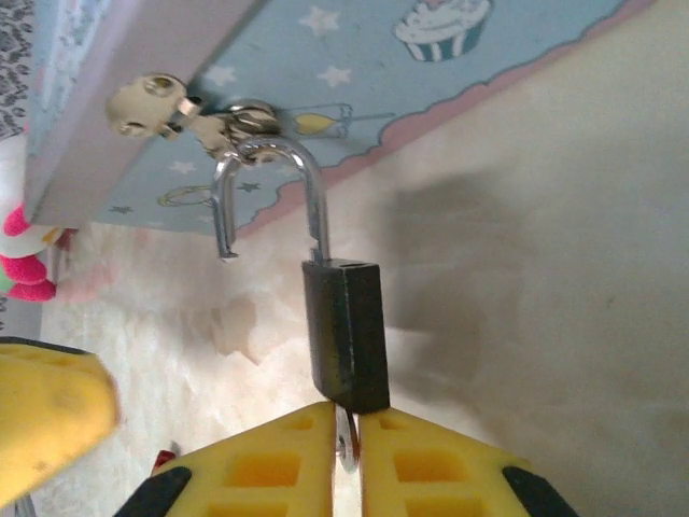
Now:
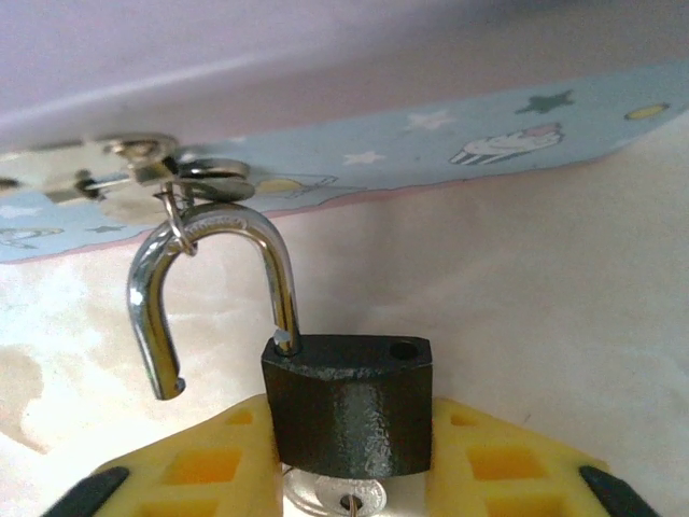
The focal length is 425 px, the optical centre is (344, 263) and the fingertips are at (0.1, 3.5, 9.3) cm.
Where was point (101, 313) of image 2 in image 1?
[281, 263]
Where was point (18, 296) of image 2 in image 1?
[246, 259]
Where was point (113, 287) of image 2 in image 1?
[286, 243]
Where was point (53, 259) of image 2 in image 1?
[259, 228]
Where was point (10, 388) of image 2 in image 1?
[243, 321]
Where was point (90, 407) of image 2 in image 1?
[277, 330]
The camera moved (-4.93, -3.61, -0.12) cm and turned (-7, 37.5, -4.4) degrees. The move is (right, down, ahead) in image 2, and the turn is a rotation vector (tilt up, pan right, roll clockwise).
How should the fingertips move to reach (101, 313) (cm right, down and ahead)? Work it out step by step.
Same point in image 1: (281, 263)
Lens distortion: small
With the camera's turn undone = (281, 263) rotated by (7, -37.5, 4.4) degrees = (-95, 176)
Disparity in x = -95 - 101 = -196 px
Pixels from centre = -95 - 344 = -439 px
Depth = (focal length · move right - pixels from centre · move ahead) / disparity = (425 · (-4.93) - (-439) · (-0.12)) / (-196) = (-2095.25 - 52.68) / (-196) = -2147.93 / (-196) = 11.0 cm
Right of the camera = (x - centre x) · depth / focal length = (101 - 344) · 11.0 / 425 = -6.3 cm
Down from the camera = (y - centre y) · depth / focal length = (313 - 263) · 11.0 / 425 = 1.3 cm
From the fingertips = (right, down, depth) - fingertips = (-6.3, 1.3, 11.0) - (0.1, 3.5, 9.3) = (-6.4, -2.2, 1.7) cm
Would closing now pinch that exact spot? no
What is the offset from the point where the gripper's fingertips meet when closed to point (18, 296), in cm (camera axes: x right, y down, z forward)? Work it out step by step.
Same point in image 1: (246, 259)
Lens distortion: small
With the camera's turn undone = (246, 259) rotated by (7, -37.5, 4.4) degrees = (-172, 161)
Disparity in x = -172 - 18 = -190 px
Pixels from centre = -172 - 344 = -516 px
Depth = (focal length · move right - pixels from centre · move ahead) / disparity = (425 · (-4.93) - (-516) · (-0.12)) / (-190) = (-2095.25 - 61.92) / (-190) = -2157.17 / (-190) = 11.4 cm
Right of the camera ≈ -8.9 cm
Down from the camera ≈ 0.9 cm
From the fingertips = (right, down, depth) - fingertips = (-8.9, 0.9, 11.4) - (0.1, 3.5, 9.3) = (-9.0, -2.6, 2.1) cm
Would closing now pinch that exact spot? no
